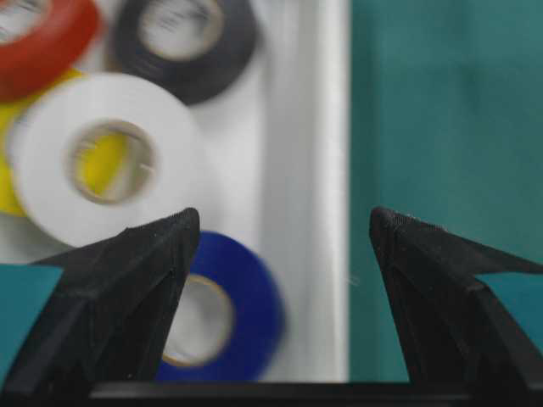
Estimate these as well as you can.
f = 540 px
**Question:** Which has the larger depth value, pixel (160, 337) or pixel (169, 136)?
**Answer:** pixel (169, 136)

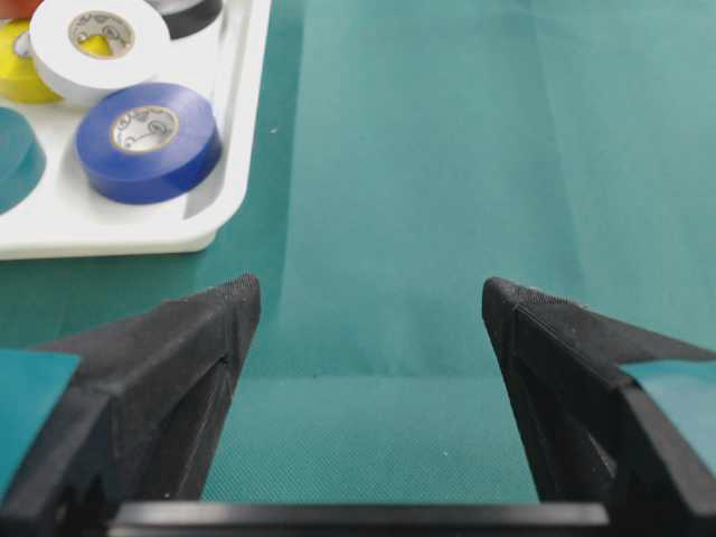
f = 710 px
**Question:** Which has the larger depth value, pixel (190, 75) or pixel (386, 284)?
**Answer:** pixel (190, 75)

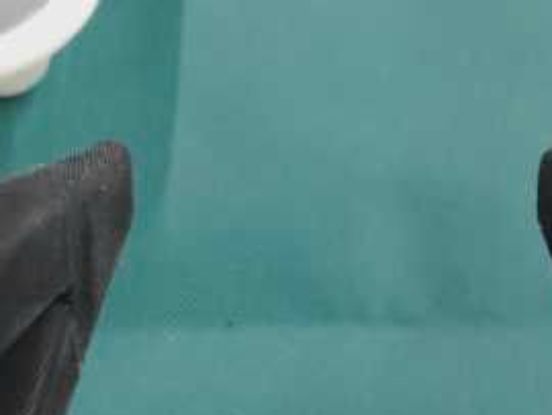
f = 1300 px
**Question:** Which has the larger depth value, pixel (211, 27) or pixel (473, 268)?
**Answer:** pixel (211, 27)

